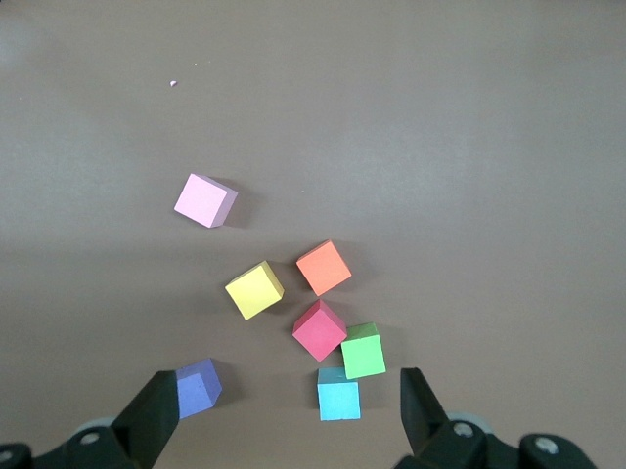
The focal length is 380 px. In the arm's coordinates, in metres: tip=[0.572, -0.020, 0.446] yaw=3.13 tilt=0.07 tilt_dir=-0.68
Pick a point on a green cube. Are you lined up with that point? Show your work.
Green cube: pixel (364, 361)
Going straight down, the gripper lands at: (320, 257)
Offset right in the image ≈ 0.064 m
Offset up in the image ≈ -0.156 m
Image right, in the arm's axes = (cos(yaw), sin(yaw)) = (cos(3.13), sin(3.13)) = (-1.000, 0.012)
Image up, in the arm's axes = (-sin(yaw), cos(yaw)) = (-0.012, -1.000)
Move = offset right · image right + offset up · image up = 0.064 · (-1.000, 0.012) + (-0.156) · (-0.012, -1.000) = (-0.062, 0.157) m
Target = tip + move = (0.572, -0.020) + (-0.062, 0.157) = (0.510, 0.137) m
Length of the move = √((-0.062)² + 0.157²) = 0.169 m
Lined up (within 0.02 m)? 0.169 ≥ 0.02, so no
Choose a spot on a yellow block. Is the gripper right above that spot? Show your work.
Yellow block: pixel (255, 290)
Going straight down, the gripper lands at: (320, 257)
Offset right in the image ≈ -0.096 m
Offset up in the image ≈ -0.048 m
Image right, in the arm's axes = (cos(yaw), sin(yaw)) = (cos(3.13), sin(3.13)) = (-1.000, 0.012)
Image up, in the arm's axes = (-sin(yaw), cos(yaw)) = (-0.012, -1.000)
Move = offset right · image right + offset up · image up = -0.096 · (-1.000, 0.012) + (-0.048) · (-0.012, -1.000) = (0.097, 0.047) m
Target = tip + move = (0.572, -0.020) + (0.097, 0.047) = (0.669, 0.027) m
Length of the move = √(0.097² + 0.047²) = 0.108 m
Lined up (within 0.02 m)? 0.108 ≥ 0.02, so no
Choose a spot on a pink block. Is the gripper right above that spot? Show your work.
Pink block: pixel (205, 200)
Going straight down, the gripper lands at: (320, 257)
Offset right in the image ≈ -0.165 m
Offset up in the image ≈ 0.085 m
Image right, in the arm's axes = (cos(yaw), sin(yaw)) = (cos(3.13), sin(3.13)) = (-1.000, 0.012)
Image up, in the arm's axes = (-sin(yaw), cos(yaw)) = (-0.012, -1.000)
Move = offset right · image right + offset up · image up = -0.165 · (-1.000, 0.012) + 0.085 · (-0.012, -1.000) = (0.164, -0.087) m
Target = tip + move = (0.572, -0.020) + (0.164, -0.087) = (0.736, -0.107) m
Length of the move = √(0.164² + (-0.087)²) = 0.186 m
Lined up (within 0.02 m)? 0.186 ≥ 0.02, so no
